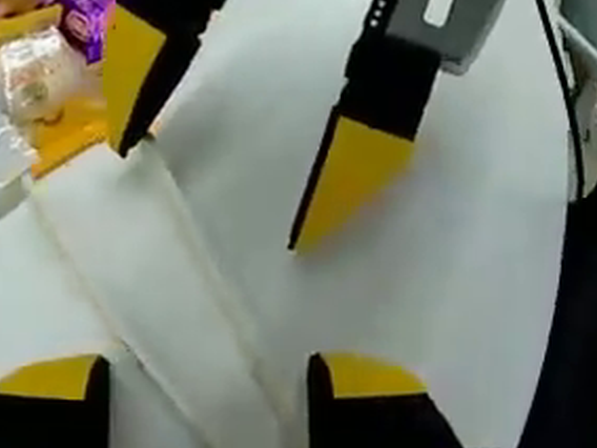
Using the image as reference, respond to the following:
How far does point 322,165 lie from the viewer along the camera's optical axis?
11.8 centimetres

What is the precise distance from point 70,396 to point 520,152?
0.259m

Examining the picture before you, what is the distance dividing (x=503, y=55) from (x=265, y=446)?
0.308 metres

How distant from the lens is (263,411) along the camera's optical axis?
0.134 m

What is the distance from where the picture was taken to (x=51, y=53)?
137 millimetres

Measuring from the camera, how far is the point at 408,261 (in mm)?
179

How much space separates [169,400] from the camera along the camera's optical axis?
12.4 centimetres

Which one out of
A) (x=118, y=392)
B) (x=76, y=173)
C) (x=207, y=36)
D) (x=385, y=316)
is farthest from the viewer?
(x=207, y=36)

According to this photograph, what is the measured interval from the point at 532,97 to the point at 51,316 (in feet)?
1.060

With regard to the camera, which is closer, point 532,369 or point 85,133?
point 85,133

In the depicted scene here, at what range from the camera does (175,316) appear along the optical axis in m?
0.136

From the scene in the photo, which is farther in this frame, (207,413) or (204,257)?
(204,257)

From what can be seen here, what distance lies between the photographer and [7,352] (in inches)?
4.32

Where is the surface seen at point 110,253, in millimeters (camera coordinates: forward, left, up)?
(136, 61, -11)

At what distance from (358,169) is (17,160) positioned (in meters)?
0.111

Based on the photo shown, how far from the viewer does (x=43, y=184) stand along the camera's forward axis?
0.136 metres

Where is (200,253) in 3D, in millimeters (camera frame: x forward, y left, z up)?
(148, 33, -10)

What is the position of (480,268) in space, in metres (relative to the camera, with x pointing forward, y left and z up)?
(0.193, -0.085, -0.022)

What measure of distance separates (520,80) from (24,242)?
12.78 inches

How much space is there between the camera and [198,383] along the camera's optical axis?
5.11 inches

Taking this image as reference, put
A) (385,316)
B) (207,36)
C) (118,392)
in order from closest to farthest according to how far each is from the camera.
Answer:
(118,392), (385,316), (207,36)

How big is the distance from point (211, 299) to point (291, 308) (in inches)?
1.10
